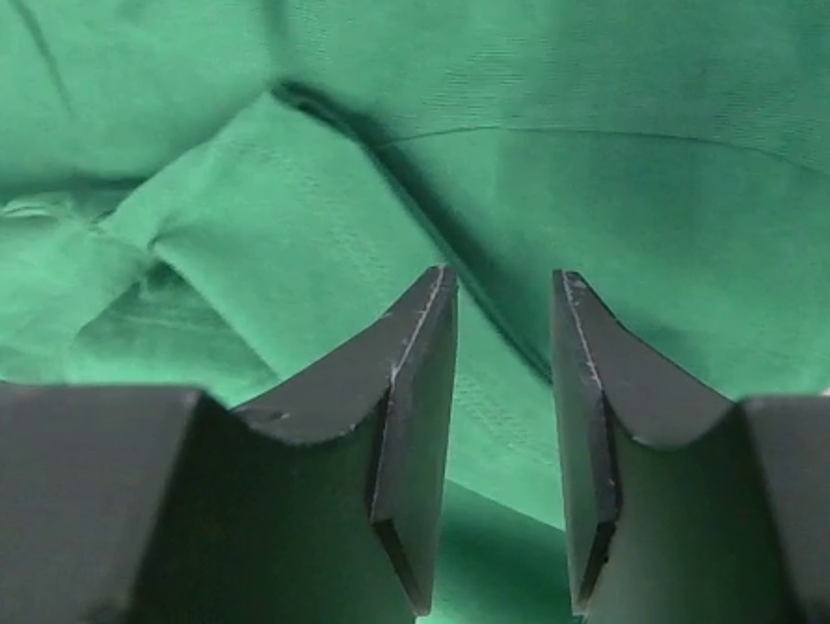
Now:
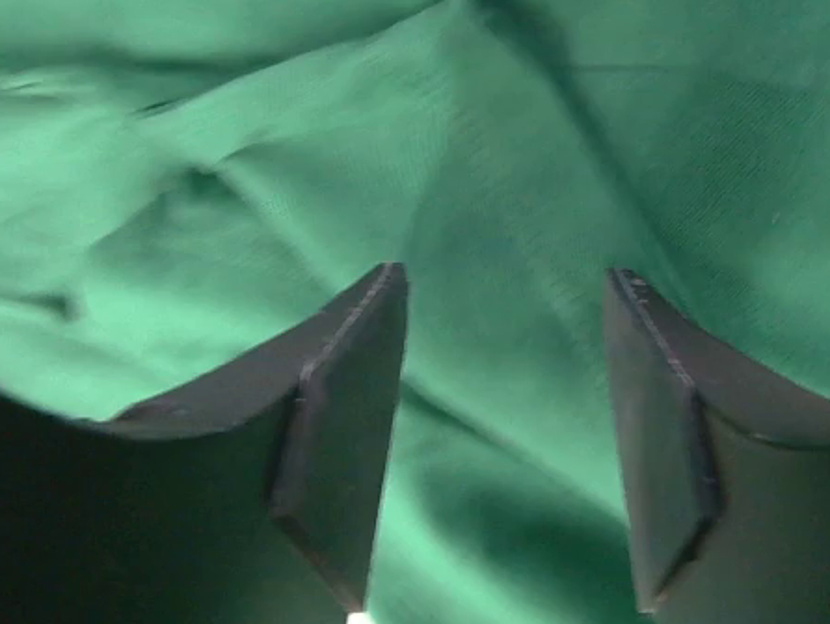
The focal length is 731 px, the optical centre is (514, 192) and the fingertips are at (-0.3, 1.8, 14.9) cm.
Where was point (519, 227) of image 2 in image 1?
[364, 264]
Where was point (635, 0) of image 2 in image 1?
[408, 86]
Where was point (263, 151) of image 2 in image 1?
[177, 232]
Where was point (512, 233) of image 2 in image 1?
[360, 270]
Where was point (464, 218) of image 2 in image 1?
[324, 262]
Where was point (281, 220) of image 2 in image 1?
[202, 285]
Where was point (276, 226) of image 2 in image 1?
[201, 292]
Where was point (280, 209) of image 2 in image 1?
[198, 276]
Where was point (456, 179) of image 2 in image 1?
[313, 232]
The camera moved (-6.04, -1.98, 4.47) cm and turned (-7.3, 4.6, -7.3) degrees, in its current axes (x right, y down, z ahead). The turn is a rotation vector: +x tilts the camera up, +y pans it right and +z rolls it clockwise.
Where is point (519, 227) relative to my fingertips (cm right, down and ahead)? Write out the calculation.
Same point in image 1: (364, 264)
Lens distortion: small
Corrected for the turn = (364, 264) rotated by (7.3, -4.6, 7.3) degrees = (300, 148)
Shift in x = 300 − 519 = -219 px
Pixels from centre = 300 − 514 = -214 px
Depth = (focal length × move right − pixels from centre × move ahead) / shift = (731 × (-6.04) − (-214) × 4.47) / (-219) = (-4415.24 − (-956.58)) / (-219) = -3458.66 / (-219) = 15.8 cm
Right of the camera = (x − centre x) × depth / focal length = (519 − 514) × 15.8 / 731 = 0.1 cm
Down from the camera = (y − centre y) × depth / focal length = (227 − 192) × 15.8 / 731 = 0.8 cm
Offset = (right, down, depth) − fingertips = (0.1, 0.8, 15.8) − (-0.3, 1.8, 14.9) = (0.4, -1.0, 0.9) cm
Would the fingertips close on that exact spot? maybe
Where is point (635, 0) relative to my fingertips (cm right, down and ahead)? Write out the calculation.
Same point in image 1: (408, 86)
Lens distortion: small
Corrected for the turn = (408, 86) rotated by (7.3, -4.6, 7.3) degrees = (365, -31)
Shift in x = 365 − 635 = -270 px
Pixels from centre = 365 − 514 = -149 px
Depth = (focal length × move right − pixels from centre × move ahead) / shift = (731 × (-6.04) − (-149) × 4.47) / (-270) = (-4415.24 − (-666.03)) / (-270) = -3749.21 / (-270) = 13.9 cm
Right of the camera = (x − centre x) × depth / focal length = (635 − 514) × 13.9 / 731 = 2.3 cm
Down from the camera = (y − centre y) × depth / focal length = (0 − 192) × 13.9 / 731 = -3.7 cm
Offset = (right, down, depth) − fingertips = (2.3, -3.7, 13.9) − (-0.3, 1.8, 14.9) = (2.6, -5.5, -1.0) cm
Would the fingertips close on that exact spot? no
